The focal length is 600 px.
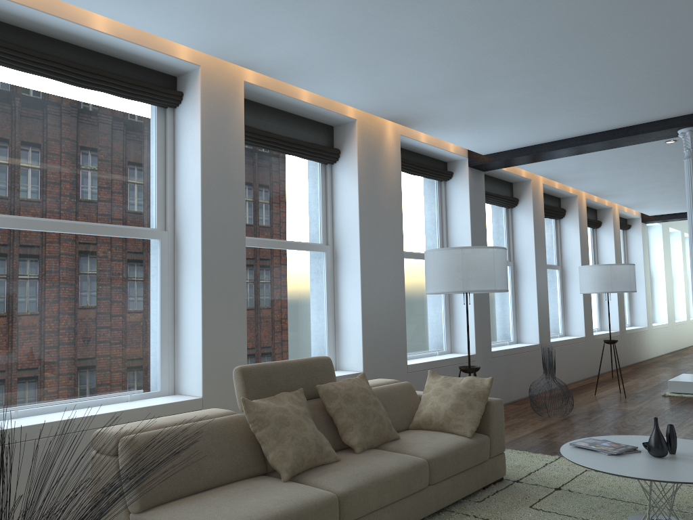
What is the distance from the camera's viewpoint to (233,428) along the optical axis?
3.22 m

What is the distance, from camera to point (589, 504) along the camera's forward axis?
371cm

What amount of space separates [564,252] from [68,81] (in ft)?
27.4

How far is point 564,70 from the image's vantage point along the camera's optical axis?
4511mm

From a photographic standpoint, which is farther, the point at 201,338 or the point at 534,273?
the point at 534,273

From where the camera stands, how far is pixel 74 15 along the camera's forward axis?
3584mm

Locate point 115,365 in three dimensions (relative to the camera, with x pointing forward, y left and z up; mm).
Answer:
(3982, 1533, -698)

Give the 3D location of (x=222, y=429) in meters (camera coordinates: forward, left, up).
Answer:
(3.17, 0.66, -0.90)

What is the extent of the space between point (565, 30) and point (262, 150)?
2.56 m

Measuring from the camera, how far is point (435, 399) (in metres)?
4.26

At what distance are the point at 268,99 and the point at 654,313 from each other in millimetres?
12468

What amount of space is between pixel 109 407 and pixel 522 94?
3.94 m

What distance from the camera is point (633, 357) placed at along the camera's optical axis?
38.4ft

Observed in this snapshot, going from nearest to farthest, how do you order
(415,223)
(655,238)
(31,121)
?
(31,121), (415,223), (655,238)

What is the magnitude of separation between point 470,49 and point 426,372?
3345 mm

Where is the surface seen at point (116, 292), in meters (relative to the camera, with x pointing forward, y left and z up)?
(4.02, 1.54, -0.22)

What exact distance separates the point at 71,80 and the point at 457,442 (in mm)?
3385

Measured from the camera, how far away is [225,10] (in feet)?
11.4

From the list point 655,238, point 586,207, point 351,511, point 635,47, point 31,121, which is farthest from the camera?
point 655,238

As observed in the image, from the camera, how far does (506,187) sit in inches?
338

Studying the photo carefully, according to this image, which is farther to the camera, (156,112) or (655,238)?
(655,238)

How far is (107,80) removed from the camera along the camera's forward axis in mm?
3955

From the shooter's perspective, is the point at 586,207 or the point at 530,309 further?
the point at 586,207
